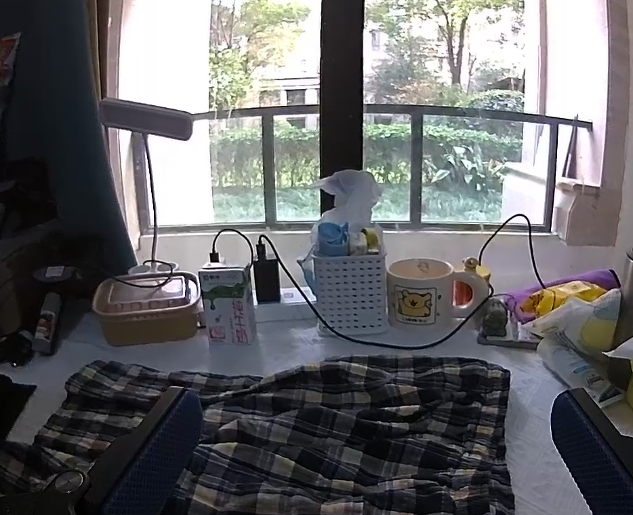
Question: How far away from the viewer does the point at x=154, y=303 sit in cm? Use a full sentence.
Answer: Relative to the camera, the point at x=154, y=303 sits at a depth of 55.2 centimeters.

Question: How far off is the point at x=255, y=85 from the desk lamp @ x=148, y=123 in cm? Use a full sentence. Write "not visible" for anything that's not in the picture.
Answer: From the desk lamp @ x=148, y=123 to the point at x=255, y=85 it is 164.1 centimeters.

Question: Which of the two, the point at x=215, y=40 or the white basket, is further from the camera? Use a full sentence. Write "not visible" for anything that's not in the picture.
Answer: Looking at the point at x=215, y=40 and the white basket, the one further back is the point at x=215, y=40.

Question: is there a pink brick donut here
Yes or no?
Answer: no

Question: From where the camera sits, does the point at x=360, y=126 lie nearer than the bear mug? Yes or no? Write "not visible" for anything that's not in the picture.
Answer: no

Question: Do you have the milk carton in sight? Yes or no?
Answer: yes

